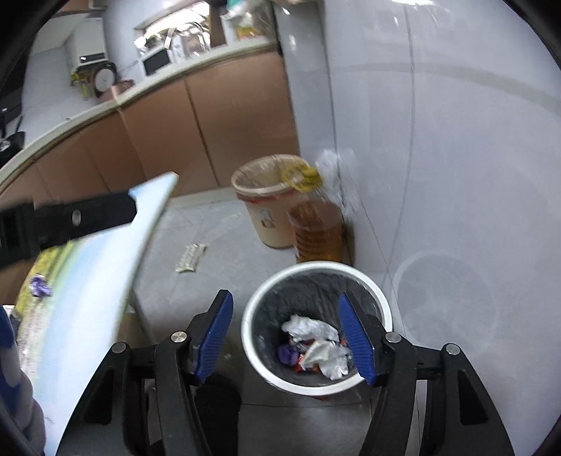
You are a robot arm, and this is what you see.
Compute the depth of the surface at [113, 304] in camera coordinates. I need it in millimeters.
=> 162 mm
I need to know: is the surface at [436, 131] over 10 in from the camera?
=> no
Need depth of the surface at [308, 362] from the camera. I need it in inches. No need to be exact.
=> 15 in
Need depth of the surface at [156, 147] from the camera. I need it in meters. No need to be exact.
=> 0.93 m
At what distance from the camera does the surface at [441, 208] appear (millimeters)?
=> 155 mm
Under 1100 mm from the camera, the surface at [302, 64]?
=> yes
